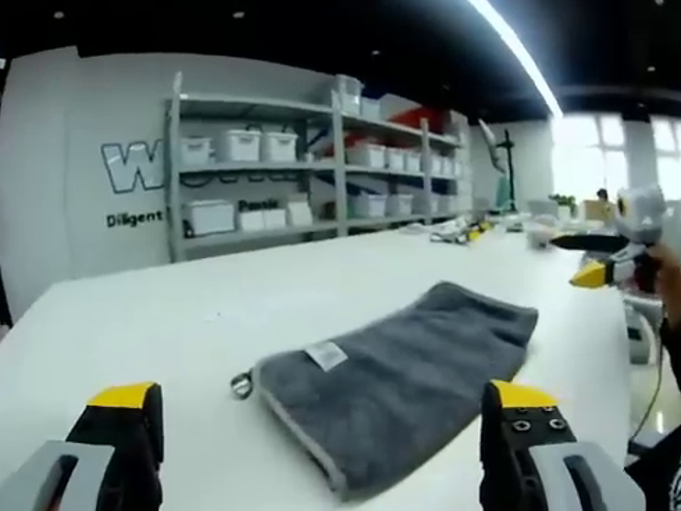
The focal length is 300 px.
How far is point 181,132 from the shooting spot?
233.6 cm

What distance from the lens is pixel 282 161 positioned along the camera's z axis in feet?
7.876

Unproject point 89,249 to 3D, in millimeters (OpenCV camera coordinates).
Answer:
(-2245, -64, 1939)

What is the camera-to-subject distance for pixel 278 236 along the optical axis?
3.211 metres

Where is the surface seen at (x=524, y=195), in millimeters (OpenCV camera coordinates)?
(3927, -1271, 5273)

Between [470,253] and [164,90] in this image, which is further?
[164,90]

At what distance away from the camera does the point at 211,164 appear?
2.022 metres

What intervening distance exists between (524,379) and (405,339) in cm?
15.6

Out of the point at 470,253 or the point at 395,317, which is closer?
the point at 395,317

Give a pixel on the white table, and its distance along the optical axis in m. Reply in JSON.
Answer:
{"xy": [146, 328], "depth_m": 0.415}

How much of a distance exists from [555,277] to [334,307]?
0.600 meters

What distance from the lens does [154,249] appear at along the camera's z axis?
94.30 inches

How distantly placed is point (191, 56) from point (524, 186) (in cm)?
625.2

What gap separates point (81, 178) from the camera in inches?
71.08

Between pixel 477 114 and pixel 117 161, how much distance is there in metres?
6.205

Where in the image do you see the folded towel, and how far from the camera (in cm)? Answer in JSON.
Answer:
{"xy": [403, 377], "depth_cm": 26.4}

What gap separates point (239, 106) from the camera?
7.314ft

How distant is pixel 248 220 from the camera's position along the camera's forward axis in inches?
103.54

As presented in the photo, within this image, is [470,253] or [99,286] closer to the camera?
[99,286]
